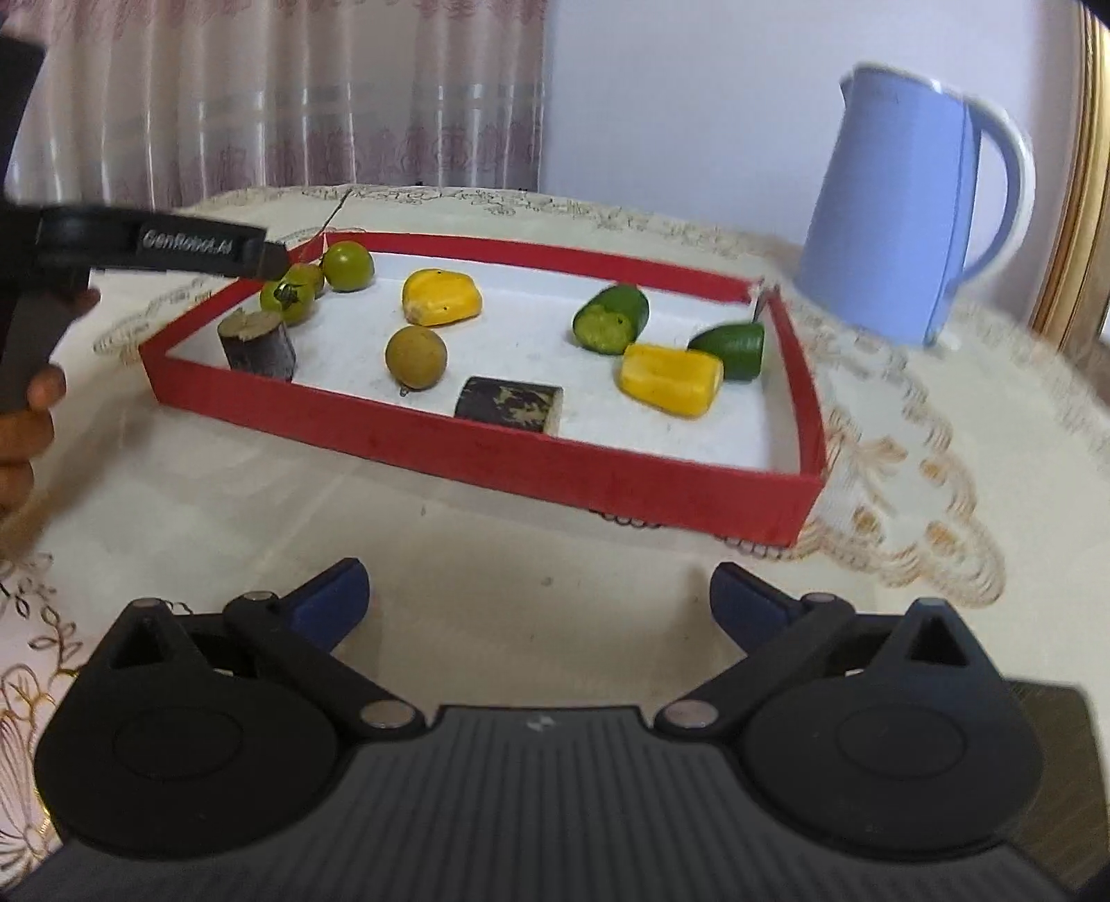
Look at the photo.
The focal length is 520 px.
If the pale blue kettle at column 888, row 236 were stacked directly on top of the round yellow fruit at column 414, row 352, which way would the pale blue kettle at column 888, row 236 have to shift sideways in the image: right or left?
left
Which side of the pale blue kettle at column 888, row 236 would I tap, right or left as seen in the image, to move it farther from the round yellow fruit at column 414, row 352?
left
